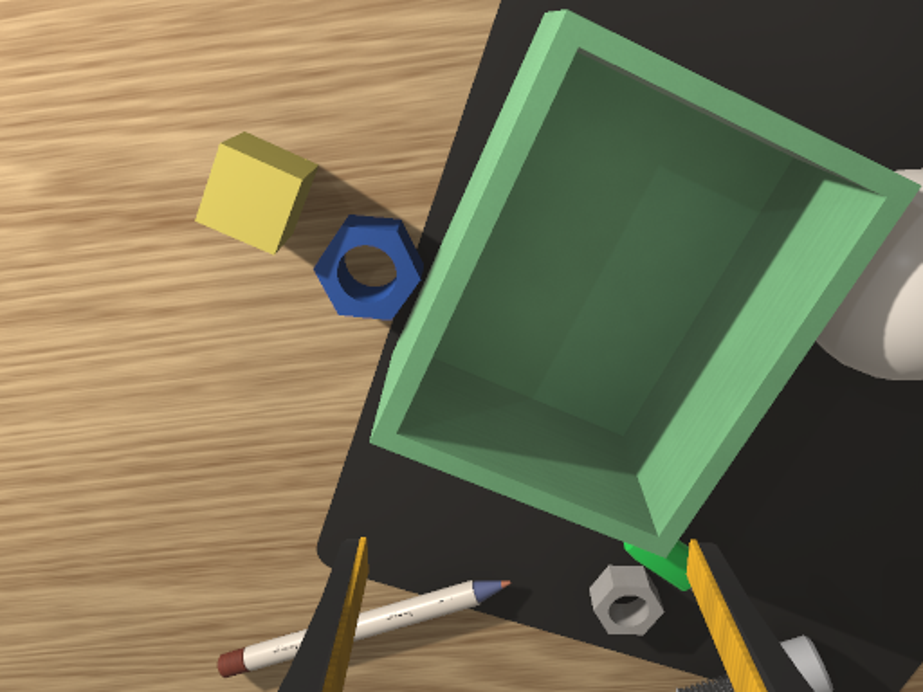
Along the approach axis only, how far from the fingertips to the bin at (x=626, y=287)?
Answer:
5.6 inches
how far is the bolt at (x=799, y=655) in front of gripper along the direction its pointing
Answer:
5.4 inches
Would a move to the left bring the gripper in line with the bolt at (x=799, y=655)? True or false?
Answer:
false
Before grasping the bin at (x=626, y=287), what lateral and vertical alignment move is needed?
Answer:
right 1.7 inches, up 0.6 inches
With 10 inches more along my pointing direction, would I still be short of the block at (x=256, y=191)? True or false?
Answer:
false
how far is the pen at (x=366, y=626) away from the gripper tips
Answer:
8.2 inches
vertical offset of the block at (x=256, y=191) from the tool axis in the end effector's frame?
Answer:
up 2.0 inches
State the distance between the gripper fingertips and the nut at (x=630, y=611).
Answer:
8.2 inches
